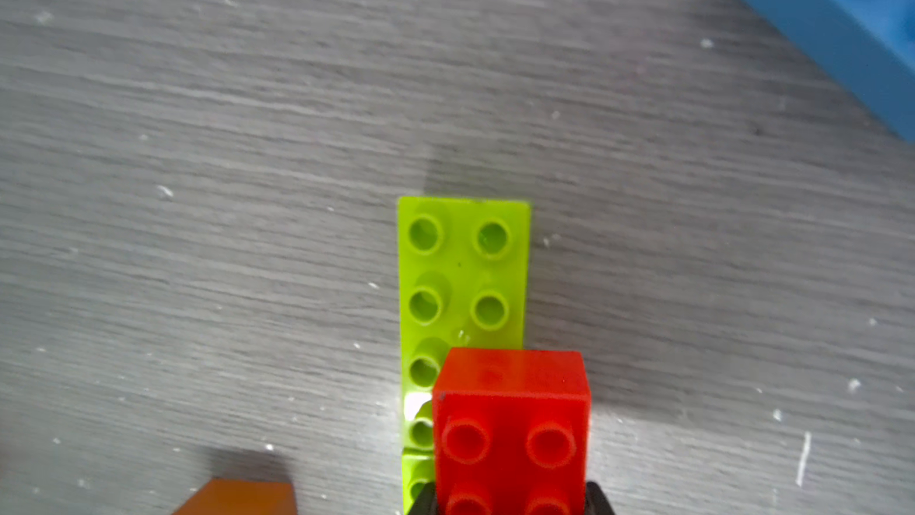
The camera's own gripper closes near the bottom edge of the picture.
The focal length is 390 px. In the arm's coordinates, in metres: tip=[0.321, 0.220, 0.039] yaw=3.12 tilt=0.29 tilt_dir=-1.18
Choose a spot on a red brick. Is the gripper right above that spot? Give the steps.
Red brick: pixel (511, 444)
Where the gripper would land: (516, 500)
Offset right in the picture ~ 0.001 m
Offset up in the picture ~ 0.023 m
Picture right, in the arm's axes = (cos(yaw), sin(yaw)) = (cos(3.12), sin(3.12)) = (-1.000, 0.022)
Picture up, in the arm's axes = (-sin(yaw), cos(yaw)) = (-0.022, -1.000)
Move = offset right * picture right + offset up * picture up = 0.001 * (-1.000, 0.022) + 0.023 * (-0.022, -1.000) = (-0.002, -0.023) m
Goal = tip + move = (0.321, 0.220) + (-0.002, -0.023) = (0.319, 0.197) m
Length of the move = sqrt((-0.002)**2 + (-0.023)**2) = 0.023 m
Lined up (within 0.02 m)? 0.023 >= 0.02, so no
